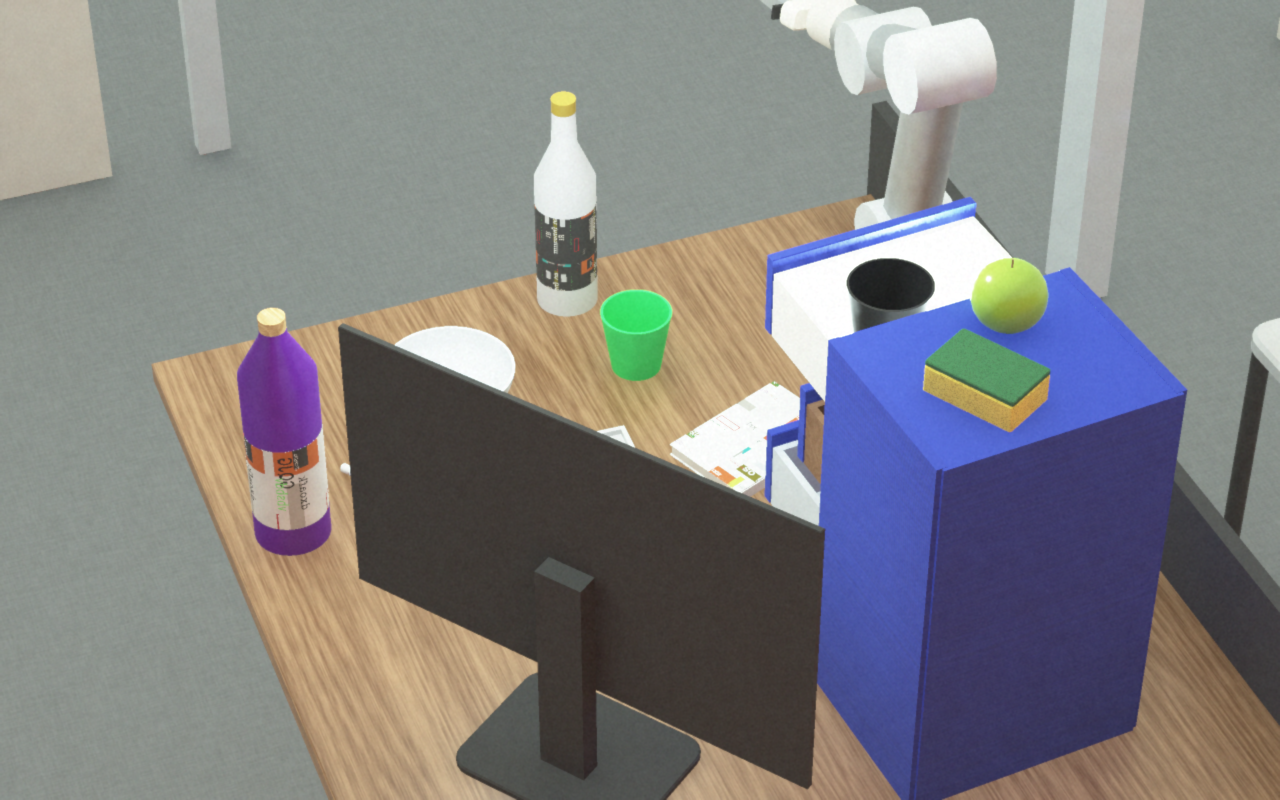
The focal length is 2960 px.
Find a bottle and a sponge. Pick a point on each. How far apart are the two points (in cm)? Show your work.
Bottle: at (565, 218), depth ~ 360.1 cm
Sponge: at (986, 380), depth ~ 280.8 cm
Offset across the image ~ 46.6 cm
Depth offset = 360.1 - 280.8 = 79.3 cm
Total distance = sqrt(offset across the image**2 + depth offset**2) = sqrt(46.6**2 + 79.3**2) = 92.0 cm
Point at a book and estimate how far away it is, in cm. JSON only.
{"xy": [738, 439], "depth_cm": 349.2}
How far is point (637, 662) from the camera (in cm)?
296.5
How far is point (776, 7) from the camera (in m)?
3.76
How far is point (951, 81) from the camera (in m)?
3.34
